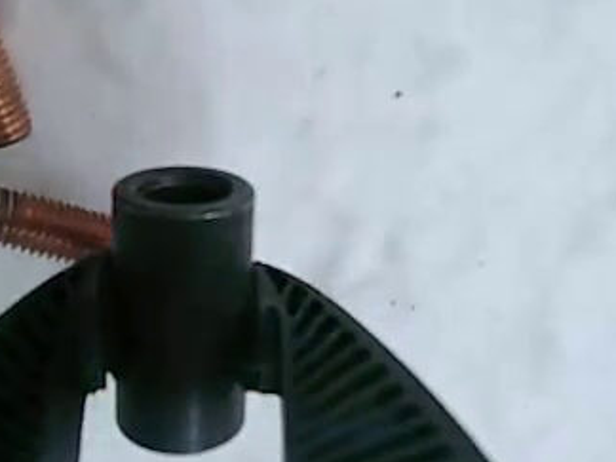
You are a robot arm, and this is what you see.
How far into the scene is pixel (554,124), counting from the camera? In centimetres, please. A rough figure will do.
16
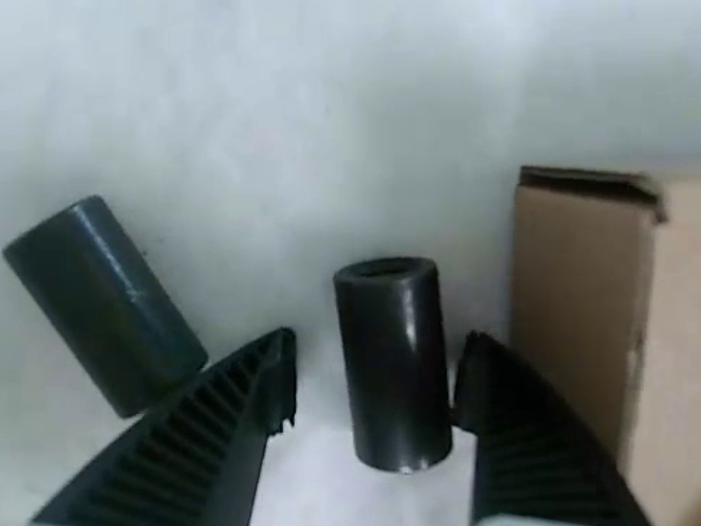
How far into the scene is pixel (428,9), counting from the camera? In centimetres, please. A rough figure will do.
12
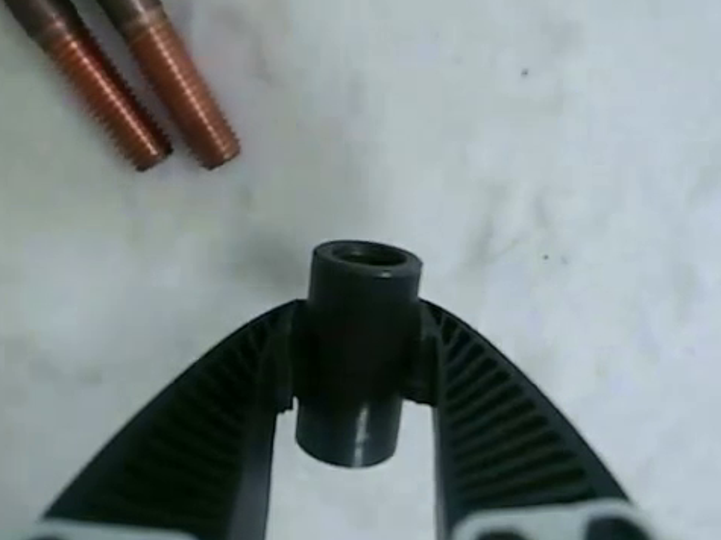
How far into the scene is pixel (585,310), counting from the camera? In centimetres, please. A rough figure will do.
15
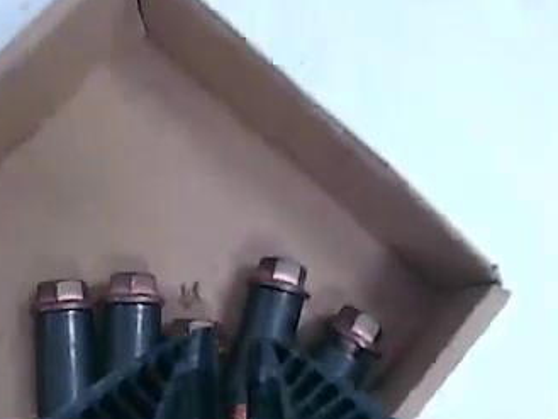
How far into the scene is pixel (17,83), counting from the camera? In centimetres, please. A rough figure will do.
22
